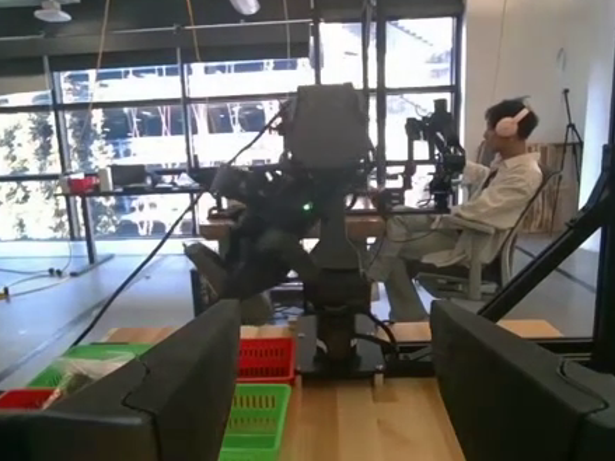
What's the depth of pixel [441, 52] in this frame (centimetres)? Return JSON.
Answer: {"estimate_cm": 419.2}
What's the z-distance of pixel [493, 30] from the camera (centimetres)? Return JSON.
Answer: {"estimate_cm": 387.4}
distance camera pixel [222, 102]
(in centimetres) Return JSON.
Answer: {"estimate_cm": 443.9}
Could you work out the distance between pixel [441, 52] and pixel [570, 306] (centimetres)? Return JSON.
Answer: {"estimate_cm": 250.6}
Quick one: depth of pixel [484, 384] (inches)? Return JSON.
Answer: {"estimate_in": 3.2}
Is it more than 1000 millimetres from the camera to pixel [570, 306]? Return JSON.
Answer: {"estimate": true}
